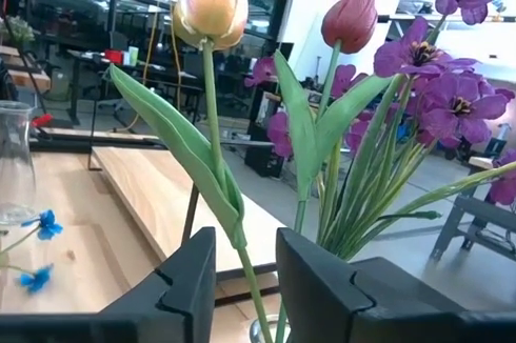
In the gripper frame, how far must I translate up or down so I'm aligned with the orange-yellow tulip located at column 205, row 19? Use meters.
up 0.073
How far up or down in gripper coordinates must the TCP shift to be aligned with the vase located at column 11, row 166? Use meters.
down 0.067
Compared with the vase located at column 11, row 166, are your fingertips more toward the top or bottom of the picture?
bottom
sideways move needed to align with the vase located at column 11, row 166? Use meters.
left 0.267
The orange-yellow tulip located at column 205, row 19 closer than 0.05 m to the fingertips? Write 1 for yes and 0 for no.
0
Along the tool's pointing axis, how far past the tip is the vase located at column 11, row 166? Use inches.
11.7
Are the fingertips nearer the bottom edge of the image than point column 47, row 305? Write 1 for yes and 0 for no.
0
